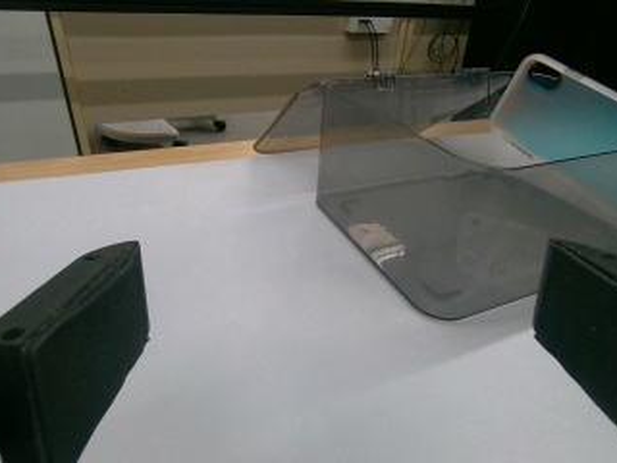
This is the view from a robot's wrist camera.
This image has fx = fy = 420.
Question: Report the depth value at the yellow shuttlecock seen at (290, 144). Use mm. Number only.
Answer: Not found.

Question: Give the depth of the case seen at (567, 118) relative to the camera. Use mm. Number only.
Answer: 358

